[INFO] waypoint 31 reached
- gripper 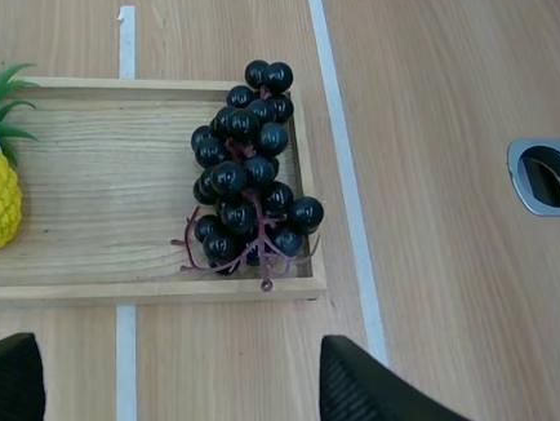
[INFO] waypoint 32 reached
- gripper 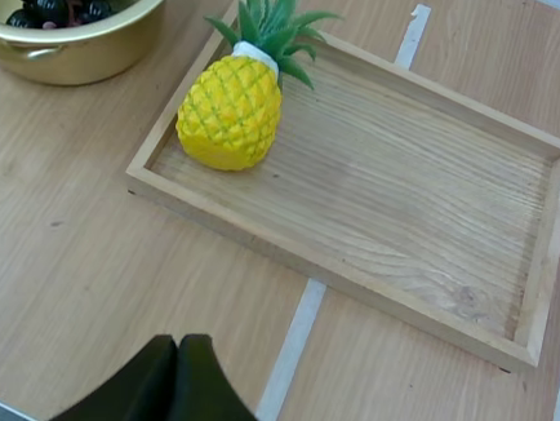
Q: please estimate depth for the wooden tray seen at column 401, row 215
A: about 0.333 m
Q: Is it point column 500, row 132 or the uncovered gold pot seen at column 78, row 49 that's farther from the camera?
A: point column 500, row 132
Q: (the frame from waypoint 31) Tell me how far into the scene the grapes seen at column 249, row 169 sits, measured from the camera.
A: about 0.302 m
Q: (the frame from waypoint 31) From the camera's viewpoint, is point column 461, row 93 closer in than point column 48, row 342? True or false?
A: false
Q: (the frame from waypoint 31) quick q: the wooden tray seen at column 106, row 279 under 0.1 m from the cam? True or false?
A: false
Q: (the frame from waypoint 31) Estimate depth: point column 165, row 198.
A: about 0.345 m
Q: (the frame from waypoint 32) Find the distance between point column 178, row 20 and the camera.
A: about 0.370 m
